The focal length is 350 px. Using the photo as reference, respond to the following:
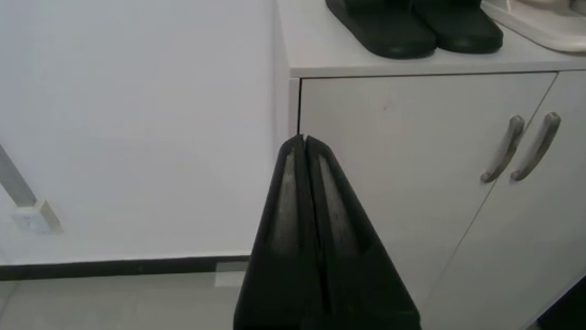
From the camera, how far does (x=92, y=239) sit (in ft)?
2.910

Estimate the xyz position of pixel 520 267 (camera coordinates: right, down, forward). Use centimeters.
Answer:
(39.6, 17.9, 62.3)

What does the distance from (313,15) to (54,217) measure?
31.16 inches

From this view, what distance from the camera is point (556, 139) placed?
421 millimetres

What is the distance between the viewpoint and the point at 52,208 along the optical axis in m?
0.801

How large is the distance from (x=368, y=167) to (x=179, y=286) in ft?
2.559

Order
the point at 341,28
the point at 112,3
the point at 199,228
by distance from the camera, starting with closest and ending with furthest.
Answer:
the point at 341,28, the point at 112,3, the point at 199,228

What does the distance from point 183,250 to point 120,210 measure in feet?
0.696

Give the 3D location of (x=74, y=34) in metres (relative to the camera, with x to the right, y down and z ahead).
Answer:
(-0.367, -0.218, 0.558)

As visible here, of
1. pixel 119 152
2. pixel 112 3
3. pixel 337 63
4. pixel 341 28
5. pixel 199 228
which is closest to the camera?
pixel 337 63

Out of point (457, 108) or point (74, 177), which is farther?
point (74, 177)

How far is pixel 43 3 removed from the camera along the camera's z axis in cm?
52.5

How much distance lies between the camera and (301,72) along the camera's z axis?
318mm

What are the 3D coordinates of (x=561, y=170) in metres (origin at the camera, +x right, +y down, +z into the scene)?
(0.344, 0.007, 0.459)

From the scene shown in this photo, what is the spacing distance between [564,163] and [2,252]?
1223 millimetres

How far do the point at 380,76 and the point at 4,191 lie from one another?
85.7 centimetres

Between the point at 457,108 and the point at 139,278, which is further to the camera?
the point at 139,278

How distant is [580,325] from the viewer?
2.786 feet

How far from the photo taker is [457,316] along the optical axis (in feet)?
2.450

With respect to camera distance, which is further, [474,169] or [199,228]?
[199,228]

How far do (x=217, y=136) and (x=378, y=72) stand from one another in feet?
1.491

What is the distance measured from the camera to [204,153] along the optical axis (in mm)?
739

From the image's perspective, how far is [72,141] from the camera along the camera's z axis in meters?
0.686
